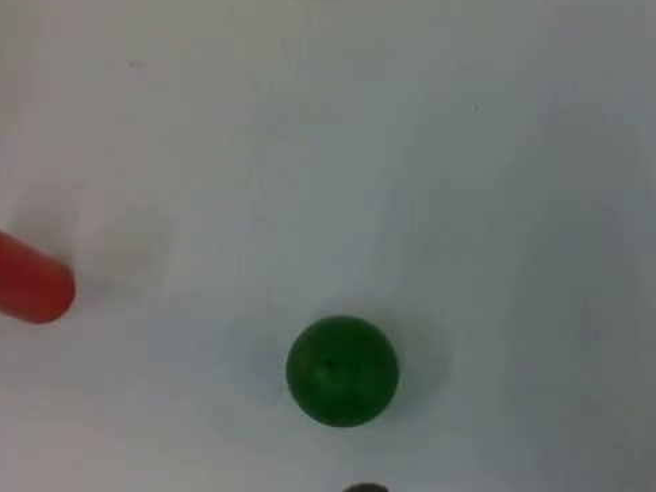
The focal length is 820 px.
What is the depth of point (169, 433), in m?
0.351
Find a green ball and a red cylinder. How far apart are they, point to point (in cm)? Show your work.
Green ball: pixel (344, 368), depth ≈ 31.5 cm
Red cylinder: pixel (30, 284), depth ≈ 32.7 cm
Difference across the image ≈ 12.8 cm
Depth difference = 32.7 − 31.5 = 1.2 cm
Straight-line distance = √(difference across the image² + depth difference²) = √(12.8² + 1.2²) = 12.9 cm
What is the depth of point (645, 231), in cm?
36.3
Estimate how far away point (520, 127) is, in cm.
37.6
